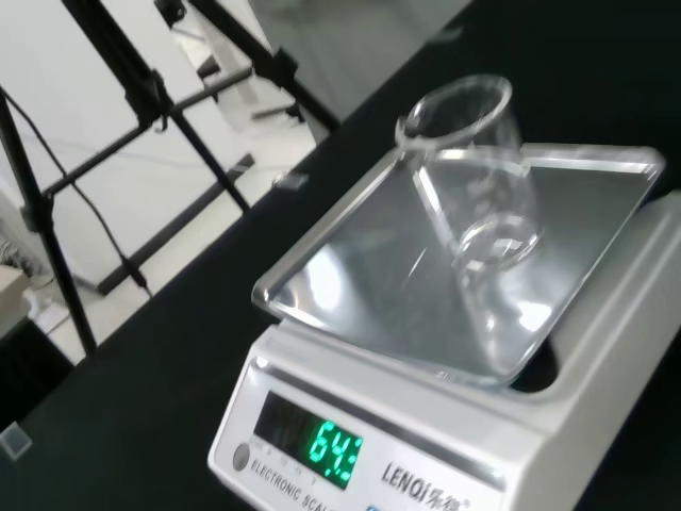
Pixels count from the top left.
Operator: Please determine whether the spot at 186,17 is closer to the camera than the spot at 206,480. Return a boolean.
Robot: False
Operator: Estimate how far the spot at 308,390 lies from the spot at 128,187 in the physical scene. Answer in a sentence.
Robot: From the spot at 128,187 to the spot at 308,390 it is 232.7 cm.
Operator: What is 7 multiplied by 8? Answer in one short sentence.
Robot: Seven multiplied by eight is 56.
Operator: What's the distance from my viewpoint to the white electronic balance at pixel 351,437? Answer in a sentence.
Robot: The picture puts the white electronic balance at pixel 351,437 at a depth of 31.3 cm.
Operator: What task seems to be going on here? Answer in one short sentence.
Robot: A clear glass beaker is being weighed on an electronic scale.
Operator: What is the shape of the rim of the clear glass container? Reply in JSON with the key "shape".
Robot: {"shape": "round"}
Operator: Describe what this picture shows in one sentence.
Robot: A clear glass beaker sits on the shiny metal tray of a white electronic scale with a green lit display, on a black surface with black rods and a pale floor in the background.
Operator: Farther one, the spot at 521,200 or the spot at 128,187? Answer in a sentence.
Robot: In this photo, of the spot at 521,200 and the spot at 128,187, the more distant one is the spot at 128,187.
